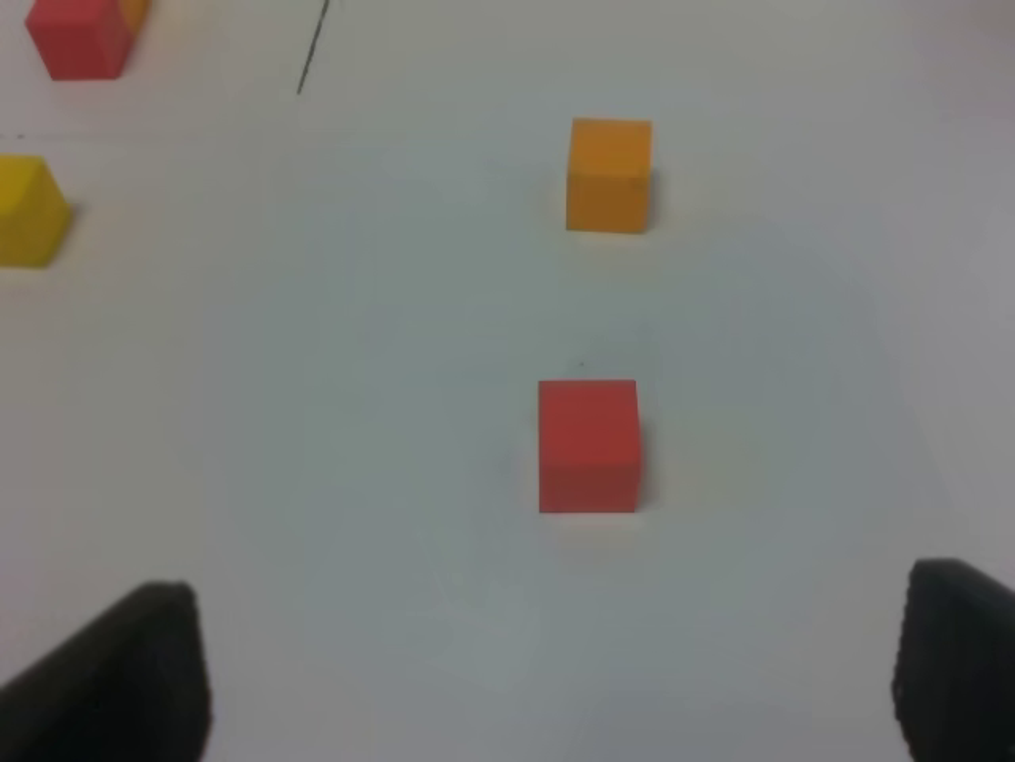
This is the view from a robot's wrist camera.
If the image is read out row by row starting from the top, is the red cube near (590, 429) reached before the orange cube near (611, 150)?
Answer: no
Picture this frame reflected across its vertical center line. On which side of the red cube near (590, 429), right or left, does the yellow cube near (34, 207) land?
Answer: right
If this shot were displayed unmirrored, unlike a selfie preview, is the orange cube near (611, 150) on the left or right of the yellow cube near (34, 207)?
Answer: right
